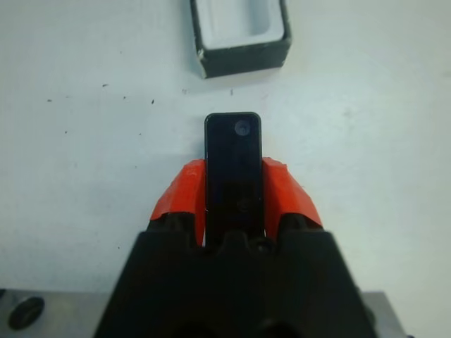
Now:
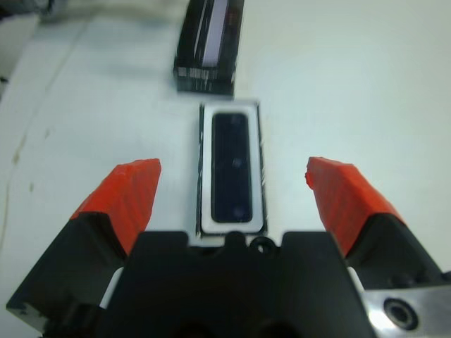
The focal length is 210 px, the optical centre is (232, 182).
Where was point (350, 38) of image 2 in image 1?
out of view
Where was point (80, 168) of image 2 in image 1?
[38, 20]
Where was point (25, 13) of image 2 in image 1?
out of view
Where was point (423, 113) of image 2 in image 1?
out of view
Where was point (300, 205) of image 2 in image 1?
[328, 29]
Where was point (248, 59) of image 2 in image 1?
out of view
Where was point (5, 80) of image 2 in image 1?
out of view
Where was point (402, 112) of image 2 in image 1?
out of view
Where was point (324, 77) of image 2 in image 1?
out of view
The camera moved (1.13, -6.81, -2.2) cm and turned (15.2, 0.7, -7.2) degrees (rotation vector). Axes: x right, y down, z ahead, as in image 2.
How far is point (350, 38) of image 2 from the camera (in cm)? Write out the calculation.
Match in image 1: out of view, so can't triangulate
Depth ≈ 22.9 cm
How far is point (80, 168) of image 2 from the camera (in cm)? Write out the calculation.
Match in image 1: (38, 20)
Lens distortion: too large to triangulate
Depth ≈ 16.8 cm
